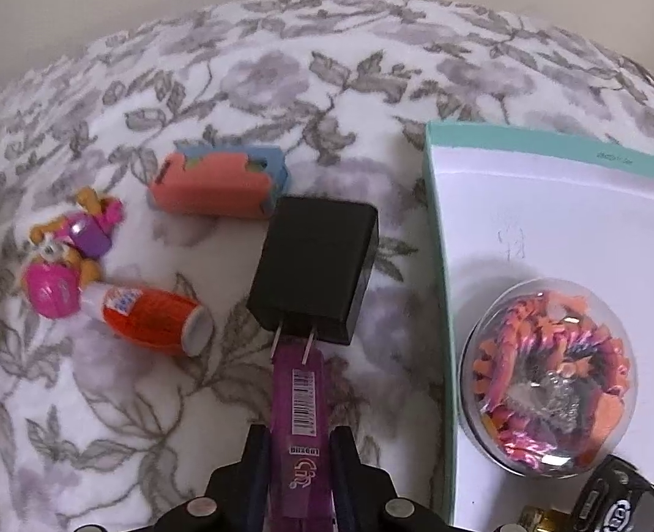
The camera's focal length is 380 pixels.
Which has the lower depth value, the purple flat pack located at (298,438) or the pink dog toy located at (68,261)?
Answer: The purple flat pack
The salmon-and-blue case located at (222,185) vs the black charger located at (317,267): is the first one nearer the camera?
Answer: No
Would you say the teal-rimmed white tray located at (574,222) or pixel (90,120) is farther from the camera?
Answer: Pixel (90,120)
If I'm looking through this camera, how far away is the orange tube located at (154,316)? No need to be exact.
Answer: 6 inches
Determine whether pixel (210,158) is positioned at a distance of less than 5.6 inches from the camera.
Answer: No
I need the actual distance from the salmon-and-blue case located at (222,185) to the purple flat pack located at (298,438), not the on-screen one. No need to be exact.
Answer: 5 inches
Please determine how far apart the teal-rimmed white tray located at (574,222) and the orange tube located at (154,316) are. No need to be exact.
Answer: 8 inches
